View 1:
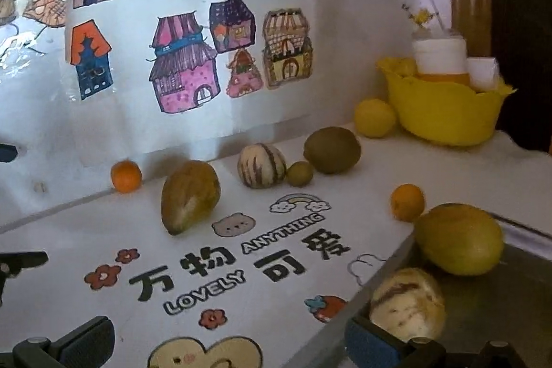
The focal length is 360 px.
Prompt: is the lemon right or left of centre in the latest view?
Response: right

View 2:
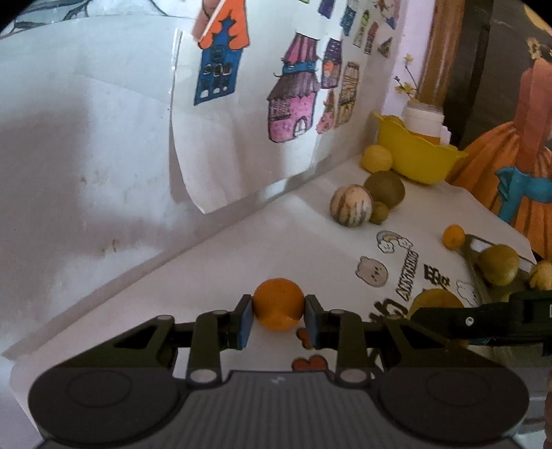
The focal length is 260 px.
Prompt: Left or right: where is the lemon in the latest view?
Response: right

